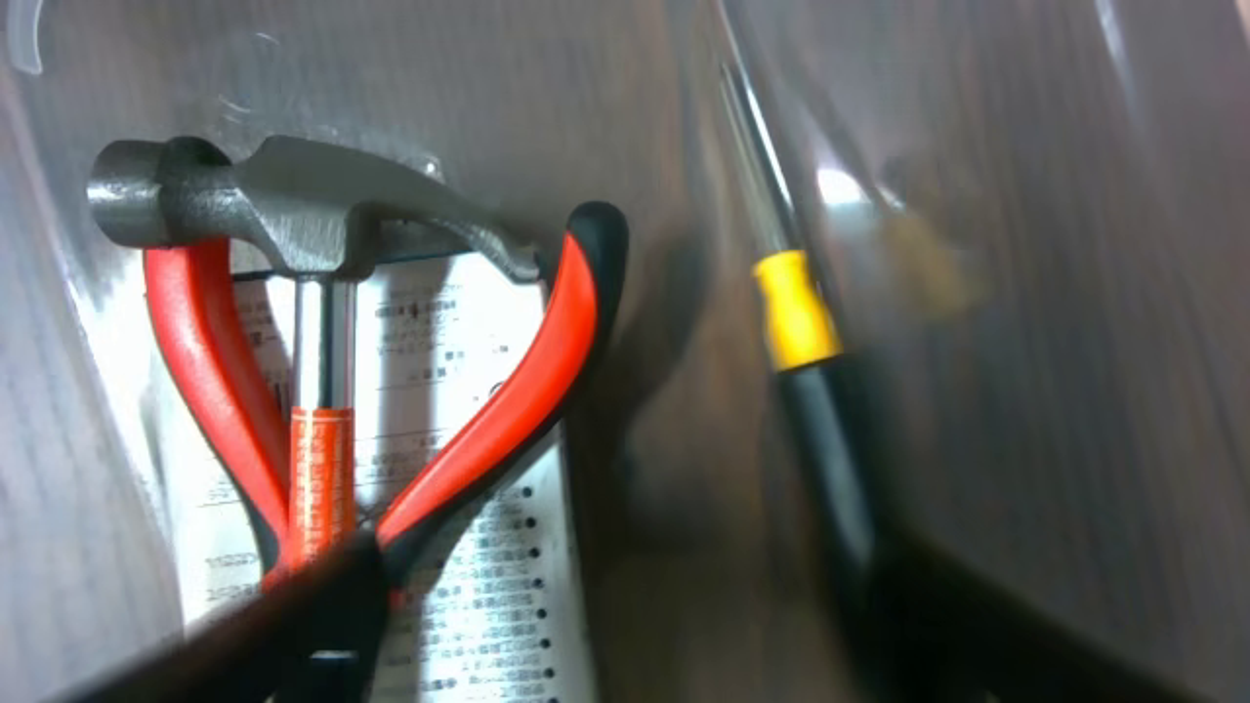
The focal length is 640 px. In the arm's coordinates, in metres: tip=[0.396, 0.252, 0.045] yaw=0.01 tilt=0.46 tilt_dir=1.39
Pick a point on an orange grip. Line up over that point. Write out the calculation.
Orange grip: at (323, 487)
Where the gripper would land: (598, 501)
Offset right in the image ≈ -0.048 m
Offset up in the image ≈ 0.012 m
Image right, in the arm's axes = (cos(yaw), sin(yaw)) = (cos(0.01), sin(0.01)) = (1.000, 0.010)
Image up, in the arm's axes = (-sin(yaw), cos(yaw)) = (-0.010, 1.000)
Move = offset right * image right + offset up * image up = -0.048 * (1.000, 0.010) + 0.012 * (-0.010, 1.000) = (-0.048, 0.012) m
Target = tip + move = (0.396, 0.252) + (-0.048, 0.012) = (0.348, 0.264) m
Length of the move = sqrt((-0.048)^2 + 0.012^2) = 0.049 m
Lined up before moving (within 0.02 m)? 0.049 >= 0.02, so no
